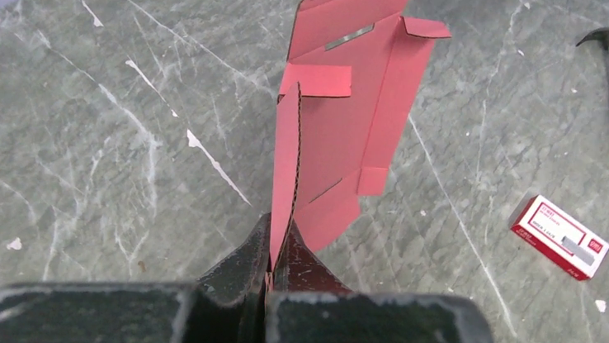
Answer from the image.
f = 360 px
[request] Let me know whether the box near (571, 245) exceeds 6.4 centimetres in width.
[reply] no
